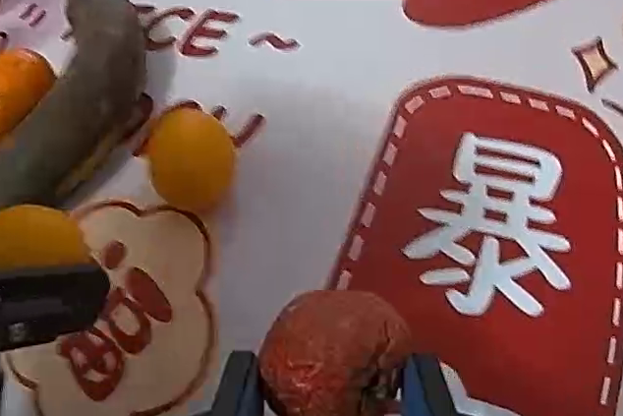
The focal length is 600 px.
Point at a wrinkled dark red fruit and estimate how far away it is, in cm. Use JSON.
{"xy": [331, 353], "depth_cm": 11.2}
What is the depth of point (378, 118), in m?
0.225
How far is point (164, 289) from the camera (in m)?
0.194
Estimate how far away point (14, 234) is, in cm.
14.3
